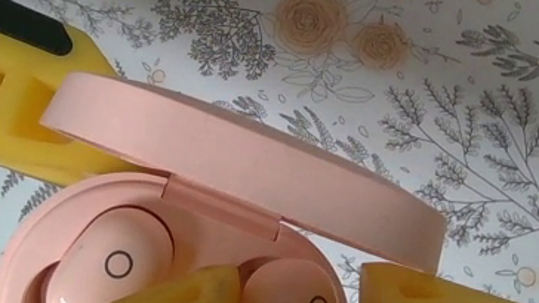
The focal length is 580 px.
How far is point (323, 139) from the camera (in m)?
0.311
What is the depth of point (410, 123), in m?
0.308
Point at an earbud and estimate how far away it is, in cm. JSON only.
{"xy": [120, 254], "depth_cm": 8.5}
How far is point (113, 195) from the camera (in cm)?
9.4
